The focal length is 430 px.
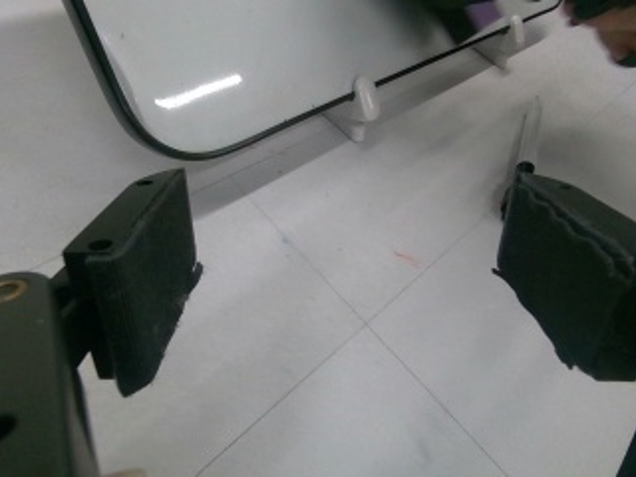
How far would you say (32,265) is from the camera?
0.508 ft

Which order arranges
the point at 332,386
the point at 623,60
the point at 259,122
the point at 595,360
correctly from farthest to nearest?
the point at 623,60 > the point at 259,122 > the point at 332,386 > the point at 595,360

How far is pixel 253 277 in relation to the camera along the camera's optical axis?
175 mm

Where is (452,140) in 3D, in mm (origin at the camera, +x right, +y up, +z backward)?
(82, 60, -262)

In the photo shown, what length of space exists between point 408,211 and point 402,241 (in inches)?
0.80

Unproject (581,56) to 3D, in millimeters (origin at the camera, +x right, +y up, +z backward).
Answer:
(237, 163, -382)

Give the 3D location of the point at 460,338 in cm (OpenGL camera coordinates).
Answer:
(6.1, -4.3, -18.4)

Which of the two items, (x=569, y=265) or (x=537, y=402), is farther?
(x=537, y=402)

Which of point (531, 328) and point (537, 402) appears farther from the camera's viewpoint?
point (531, 328)

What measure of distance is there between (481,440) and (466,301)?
5.9cm

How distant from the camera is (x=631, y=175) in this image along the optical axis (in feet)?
0.963

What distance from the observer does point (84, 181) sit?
180 millimetres

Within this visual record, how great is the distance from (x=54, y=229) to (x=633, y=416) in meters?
0.251

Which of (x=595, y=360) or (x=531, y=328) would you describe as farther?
(x=531, y=328)

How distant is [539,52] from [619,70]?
8.9cm

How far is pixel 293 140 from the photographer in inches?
8.93

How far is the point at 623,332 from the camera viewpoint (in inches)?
2.99

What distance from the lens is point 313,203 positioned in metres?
0.205

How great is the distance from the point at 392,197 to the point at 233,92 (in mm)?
95

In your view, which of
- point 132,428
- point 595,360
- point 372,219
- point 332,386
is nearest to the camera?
point 595,360

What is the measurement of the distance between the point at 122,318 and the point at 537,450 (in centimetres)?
16.3

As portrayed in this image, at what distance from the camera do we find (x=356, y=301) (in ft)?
0.595

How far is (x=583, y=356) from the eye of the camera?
8.2 centimetres
